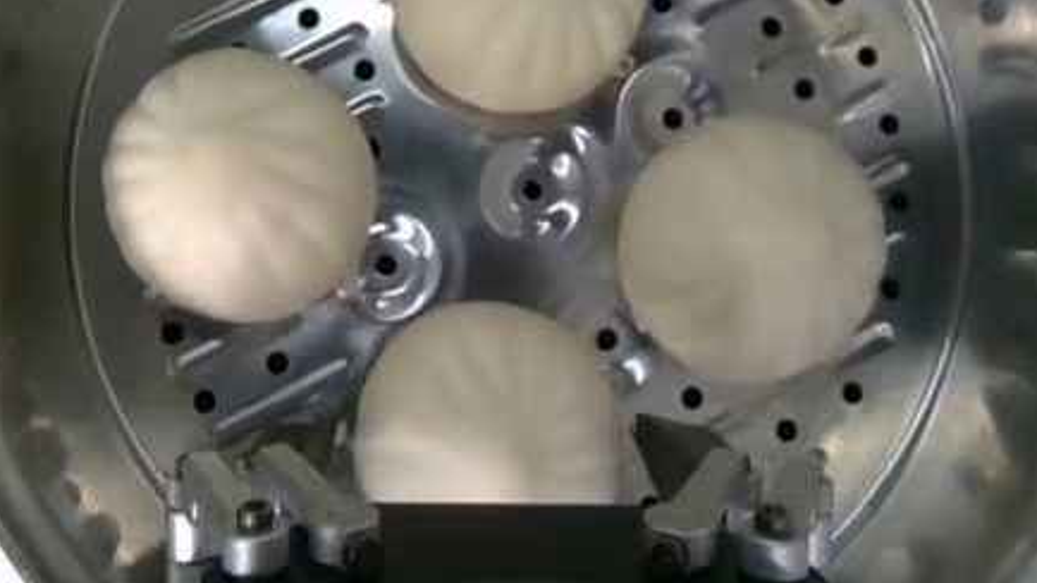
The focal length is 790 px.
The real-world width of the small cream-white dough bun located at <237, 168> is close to 7.0 centimeters.
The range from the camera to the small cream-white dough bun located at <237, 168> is 19.6 centimeters.
